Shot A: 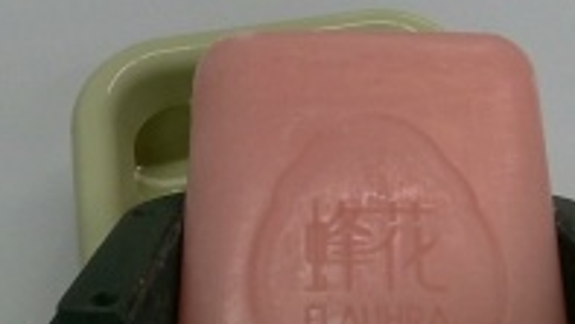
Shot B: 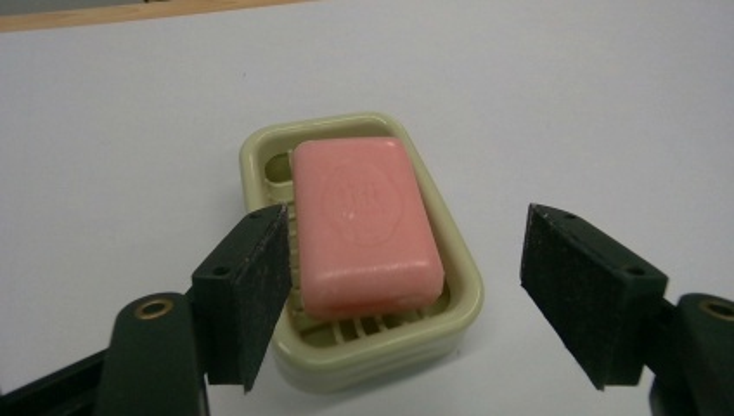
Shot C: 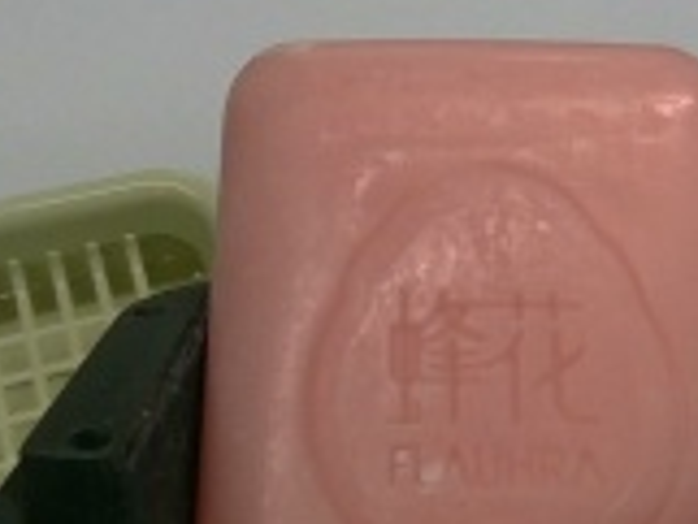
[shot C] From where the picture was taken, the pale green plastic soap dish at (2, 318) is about twenty-one centimetres away.
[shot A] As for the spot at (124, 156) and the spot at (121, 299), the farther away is the spot at (124, 156).
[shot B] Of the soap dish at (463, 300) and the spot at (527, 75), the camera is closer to the soap dish at (463, 300).
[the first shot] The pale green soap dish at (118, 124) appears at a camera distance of thirteen centimetres.
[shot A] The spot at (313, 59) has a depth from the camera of nine centimetres.
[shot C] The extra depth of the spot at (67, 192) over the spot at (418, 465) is thirteen centimetres.
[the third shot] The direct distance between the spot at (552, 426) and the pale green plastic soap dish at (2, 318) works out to sixteen centimetres.
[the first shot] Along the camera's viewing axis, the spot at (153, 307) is seven centimetres out.
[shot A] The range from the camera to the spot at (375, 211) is eight centimetres.
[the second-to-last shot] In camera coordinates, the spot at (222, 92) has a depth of twenty-five centimetres.
